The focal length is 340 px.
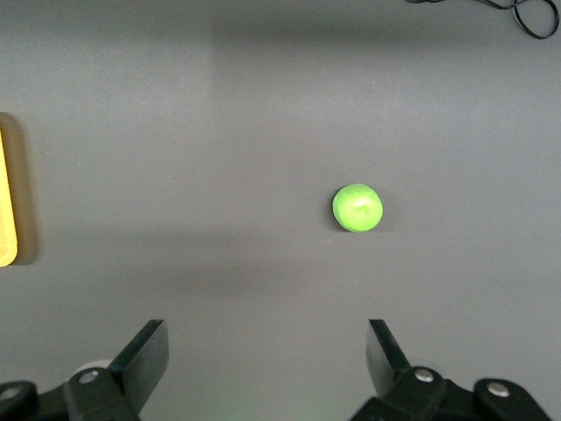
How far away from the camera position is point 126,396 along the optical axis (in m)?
0.116

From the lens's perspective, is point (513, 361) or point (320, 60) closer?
point (320, 60)

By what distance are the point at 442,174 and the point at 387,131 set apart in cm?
11.5

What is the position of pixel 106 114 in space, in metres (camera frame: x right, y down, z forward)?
(-0.288, -0.159, 0.550)

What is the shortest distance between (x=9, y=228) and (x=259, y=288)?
0.436 metres

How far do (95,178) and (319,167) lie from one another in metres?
0.378

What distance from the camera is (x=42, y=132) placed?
559 millimetres

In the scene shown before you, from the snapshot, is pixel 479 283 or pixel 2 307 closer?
pixel 479 283

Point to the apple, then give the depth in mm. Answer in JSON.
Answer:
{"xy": [357, 208], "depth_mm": 498}

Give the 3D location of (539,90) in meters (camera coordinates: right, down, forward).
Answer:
(0.399, -0.188, 0.522)

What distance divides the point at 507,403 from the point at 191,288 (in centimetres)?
57.2

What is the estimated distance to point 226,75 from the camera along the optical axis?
1.747 feet

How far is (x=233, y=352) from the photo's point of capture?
633mm

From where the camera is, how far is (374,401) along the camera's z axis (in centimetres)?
8.6

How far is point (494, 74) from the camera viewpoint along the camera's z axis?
520 millimetres

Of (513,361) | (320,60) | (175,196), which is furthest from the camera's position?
(513,361)

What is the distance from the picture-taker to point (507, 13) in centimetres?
50.3

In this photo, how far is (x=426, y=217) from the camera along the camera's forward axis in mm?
568
